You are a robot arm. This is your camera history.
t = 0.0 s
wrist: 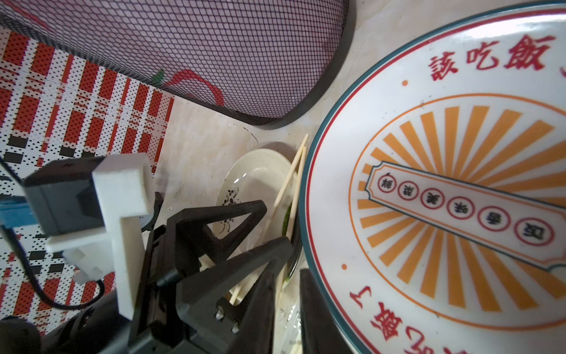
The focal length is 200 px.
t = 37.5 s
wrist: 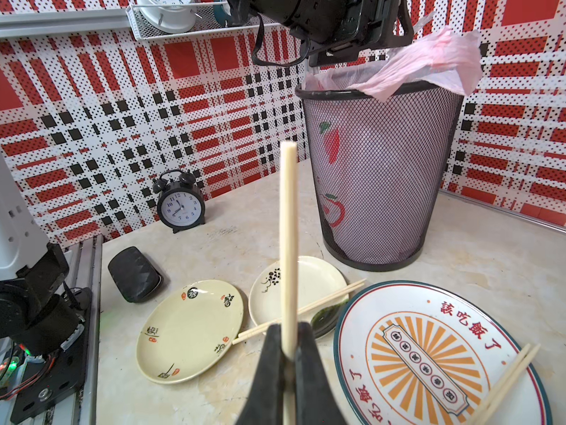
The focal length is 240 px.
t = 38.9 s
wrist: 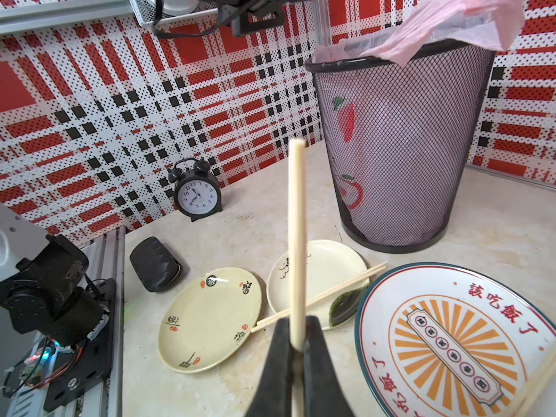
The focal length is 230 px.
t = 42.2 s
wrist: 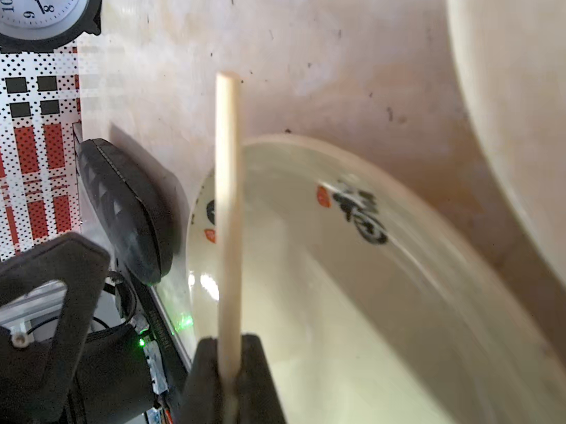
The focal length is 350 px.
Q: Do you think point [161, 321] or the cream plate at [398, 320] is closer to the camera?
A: the cream plate at [398, 320]
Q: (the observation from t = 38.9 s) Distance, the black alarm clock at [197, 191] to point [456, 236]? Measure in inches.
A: about 20.8 in
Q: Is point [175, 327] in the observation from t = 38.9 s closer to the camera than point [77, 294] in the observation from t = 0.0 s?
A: yes
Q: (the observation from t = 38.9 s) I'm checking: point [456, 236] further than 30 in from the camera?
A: no
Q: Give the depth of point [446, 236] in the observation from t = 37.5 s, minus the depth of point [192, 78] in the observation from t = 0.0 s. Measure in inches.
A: 11.1 in
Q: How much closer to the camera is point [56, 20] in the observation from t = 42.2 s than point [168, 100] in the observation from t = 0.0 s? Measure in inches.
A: 13.8 in
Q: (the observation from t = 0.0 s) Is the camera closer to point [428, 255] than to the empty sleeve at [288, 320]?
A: yes
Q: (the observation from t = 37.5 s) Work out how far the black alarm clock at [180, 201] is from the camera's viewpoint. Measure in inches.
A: about 22.2 in
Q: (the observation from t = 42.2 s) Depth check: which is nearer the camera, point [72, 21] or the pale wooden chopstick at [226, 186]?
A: the pale wooden chopstick at [226, 186]
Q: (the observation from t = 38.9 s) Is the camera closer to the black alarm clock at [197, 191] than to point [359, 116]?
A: no
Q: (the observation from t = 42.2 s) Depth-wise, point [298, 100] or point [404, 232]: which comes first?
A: point [404, 232]
